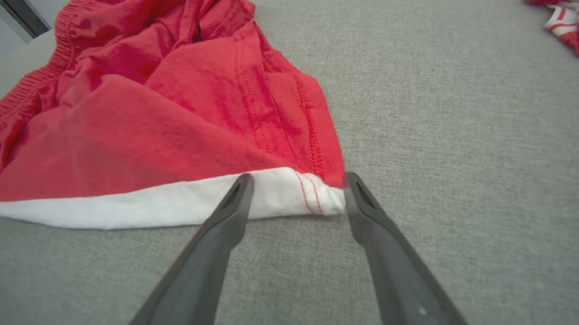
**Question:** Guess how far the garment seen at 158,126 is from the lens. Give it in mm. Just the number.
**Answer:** 116

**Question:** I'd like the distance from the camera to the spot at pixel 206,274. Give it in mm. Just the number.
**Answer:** 63

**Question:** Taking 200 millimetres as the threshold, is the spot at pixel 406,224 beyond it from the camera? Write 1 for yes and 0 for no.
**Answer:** 0

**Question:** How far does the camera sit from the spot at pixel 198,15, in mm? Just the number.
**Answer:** 179

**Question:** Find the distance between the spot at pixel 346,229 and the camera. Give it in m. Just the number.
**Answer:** 0.105

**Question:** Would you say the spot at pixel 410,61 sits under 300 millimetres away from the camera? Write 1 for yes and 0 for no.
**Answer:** 1

